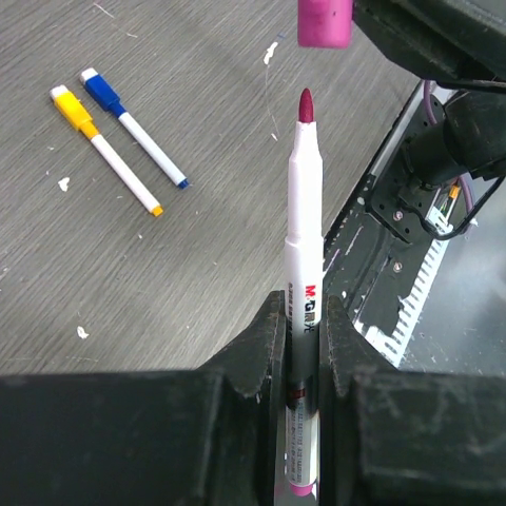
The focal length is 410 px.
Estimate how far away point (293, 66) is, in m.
0.423
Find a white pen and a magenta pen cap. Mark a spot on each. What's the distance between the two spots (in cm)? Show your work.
White pen: at (304, 245), depth: about 10.3 cm
Magenta pen cap: at (325, 20), depth: about 7.9 cm
Offset across the image: about 4.3 cm
Depth offset = 10.3 - 7.9 = 2.4 cm
Distance = sqrt(offset across the image^2 + depth offset^2) = sqrt(4.3^2 + 2.4^2) = 4.9 cm
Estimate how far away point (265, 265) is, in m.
0.363
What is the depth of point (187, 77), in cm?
35.9
